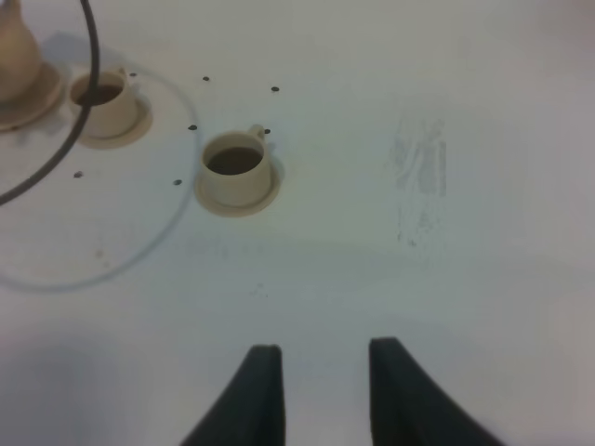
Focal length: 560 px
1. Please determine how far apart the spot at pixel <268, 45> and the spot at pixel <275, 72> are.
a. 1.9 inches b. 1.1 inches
a
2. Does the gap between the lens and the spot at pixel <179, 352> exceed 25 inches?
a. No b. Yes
a
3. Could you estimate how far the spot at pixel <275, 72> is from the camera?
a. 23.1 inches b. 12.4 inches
a
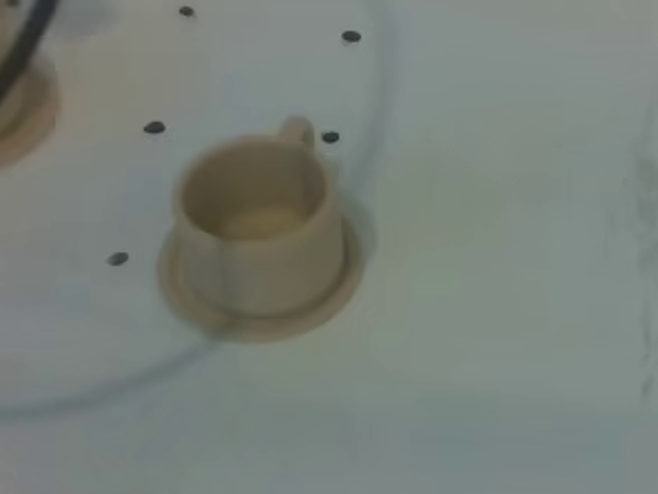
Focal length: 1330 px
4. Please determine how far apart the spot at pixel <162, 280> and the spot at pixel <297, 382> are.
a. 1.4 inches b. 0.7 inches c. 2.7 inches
c
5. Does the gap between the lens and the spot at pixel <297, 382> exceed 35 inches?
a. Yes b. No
b
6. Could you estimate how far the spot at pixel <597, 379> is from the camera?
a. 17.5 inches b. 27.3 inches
a
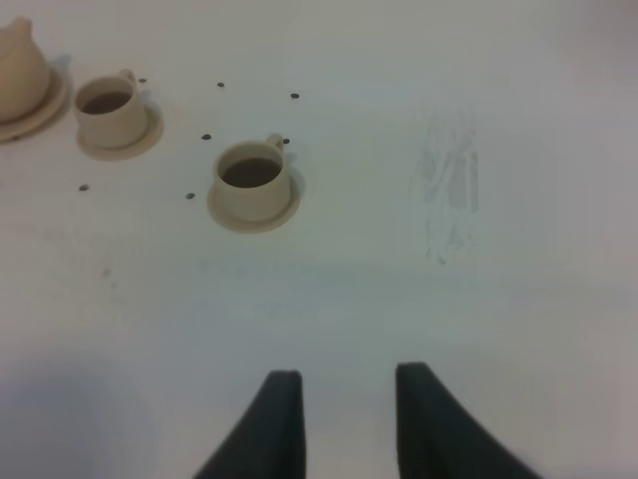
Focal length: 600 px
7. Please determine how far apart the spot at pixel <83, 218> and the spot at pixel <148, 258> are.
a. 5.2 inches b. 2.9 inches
b
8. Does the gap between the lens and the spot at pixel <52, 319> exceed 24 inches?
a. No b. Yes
a
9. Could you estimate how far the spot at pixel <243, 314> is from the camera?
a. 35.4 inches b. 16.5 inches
b
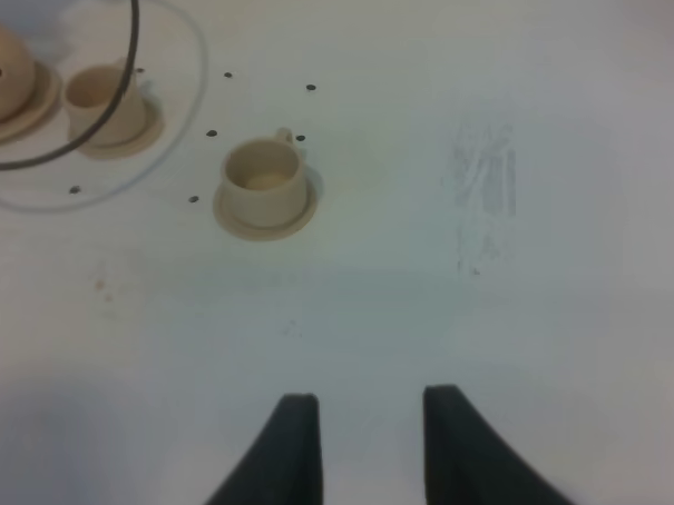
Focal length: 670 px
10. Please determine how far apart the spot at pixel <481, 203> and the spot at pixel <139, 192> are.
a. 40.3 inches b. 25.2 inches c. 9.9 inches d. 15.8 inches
c
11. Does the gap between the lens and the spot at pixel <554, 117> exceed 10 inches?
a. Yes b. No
a
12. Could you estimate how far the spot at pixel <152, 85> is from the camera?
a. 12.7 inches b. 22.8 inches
b
